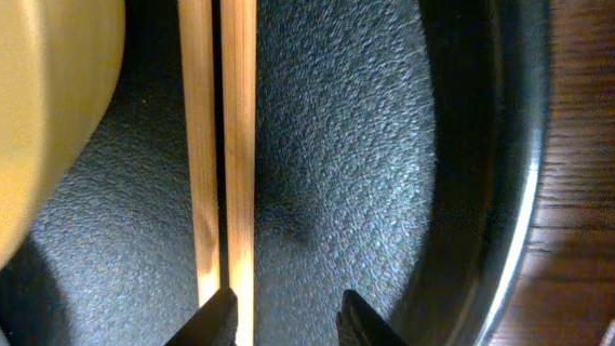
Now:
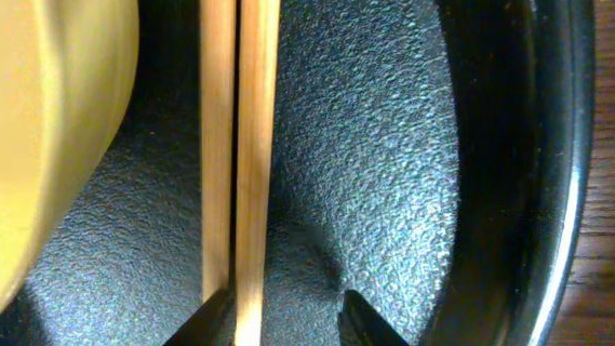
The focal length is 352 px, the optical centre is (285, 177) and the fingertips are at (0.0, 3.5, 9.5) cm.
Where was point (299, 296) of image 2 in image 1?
[288, 254]
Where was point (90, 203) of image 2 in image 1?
[91, 170]
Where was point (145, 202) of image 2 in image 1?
[141, 167]
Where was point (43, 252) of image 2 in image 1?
[52, 216]
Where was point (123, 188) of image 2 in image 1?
[121, 154]
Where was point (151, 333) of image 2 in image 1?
[154, 290]
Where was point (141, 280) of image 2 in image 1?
[142, 240]
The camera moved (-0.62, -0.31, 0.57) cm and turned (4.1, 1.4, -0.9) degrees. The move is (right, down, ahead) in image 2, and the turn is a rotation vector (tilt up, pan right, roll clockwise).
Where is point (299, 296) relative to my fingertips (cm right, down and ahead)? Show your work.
Match in image 1: (288, 254)
Lens distortion: small
With the camera's turn undone = (288, 254) rotated by (-4.1, -1.4, 0.9) degrees = (278, 281)
Shift in x = 278 − 299 = -21 px
Pixels from centre = 278 − 285 = -7 px
Depth = (focal length × move right − pixels from centre × move ahead) / shift = (352 × (-0.62) − (-7) × 0.57) / (-21) = (-218.24 − (-3.99)) / (-21) = -214.25 / (-21) = 10.2 cm
Right of the camera = (x − centre x) × depth / focal length = (299 − 285) × 10.2 / 352 = 0.4 cm
Down from the camera = (y − centre y) × depth / focal length = (296 − 177) × 10.2 / 352 = 3.4 cm
Offset = (right, down, depth) − fingertips = (0.4, 3.4, 10.2) − (0.0, 3.5, 9.5) = (0.4, -0.1, 0.7) cm
Is that point where the fingertips would close? maybe
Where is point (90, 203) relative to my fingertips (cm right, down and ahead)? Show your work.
Match in image 1: (91, 170)
Lens distortion: small
With the camera's turn undone = (91, 170) rotated by (-4.1, -1.4, 0.9) degrees = (79, 192)
Shift in x = 79 − 90 = -11 px
Pixels from centre = 79 − 285 = -206 px
Depth = (focal length × move right − pixels from centre × move ahead) / shift = (352 × (-0.62) − (-206) × 0.57) / (-11) = (-218.24 − (-117.42)) / (-11) = -100.82 / (-11) = 9.2 cm
Right of the camera = (x − centre x) × depth / focal length = (90 − 285) × 9.2 / 352 = -5.1 cm
Down from the camera = (y − centre y) × depth / focal length = (203 − 177) × 9.2 / 352 = 0.7 cm
Offset = (right, down, depth) − fingertips = (-5.1, 0.7, 9.2) − (0.0, 3.5, 9.5) = (-5.1, -2.8, -0.3) cm
Is that point where the fingertips would close? no
